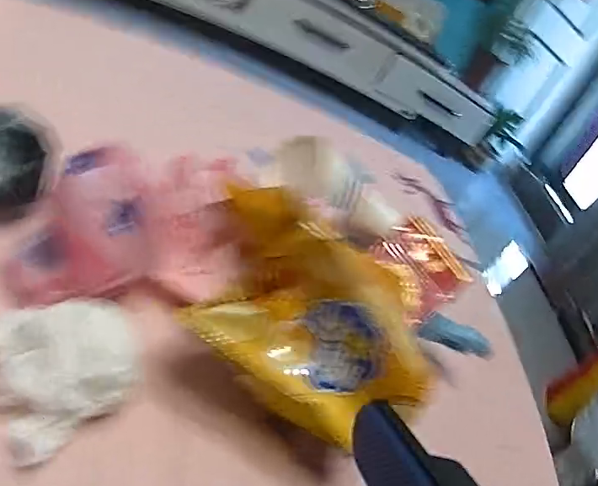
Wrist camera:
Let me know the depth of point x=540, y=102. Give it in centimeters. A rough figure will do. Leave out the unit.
279

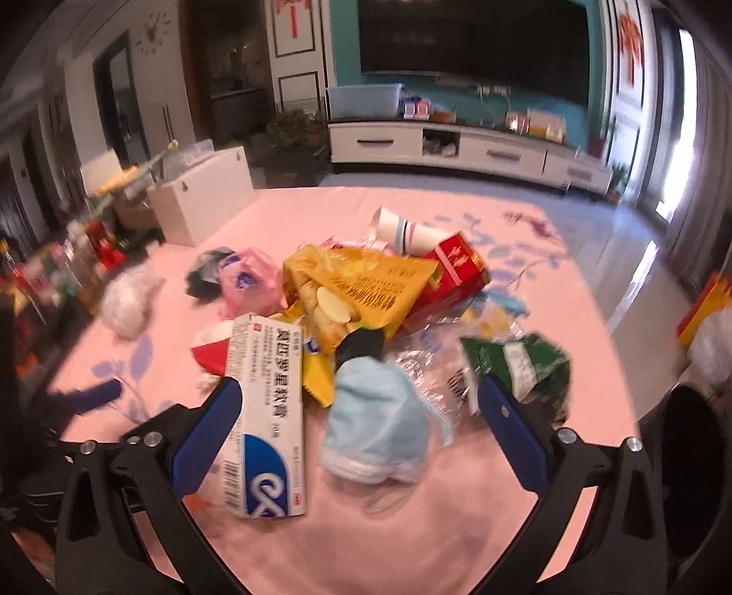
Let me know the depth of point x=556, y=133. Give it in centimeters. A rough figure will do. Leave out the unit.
149

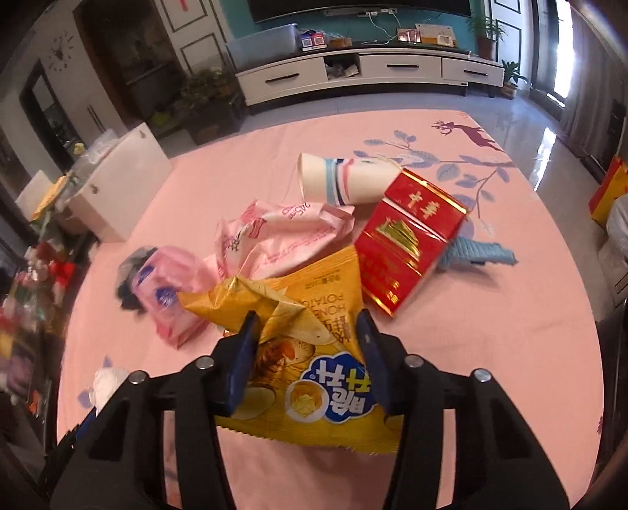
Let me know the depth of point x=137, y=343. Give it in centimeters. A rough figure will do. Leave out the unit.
20

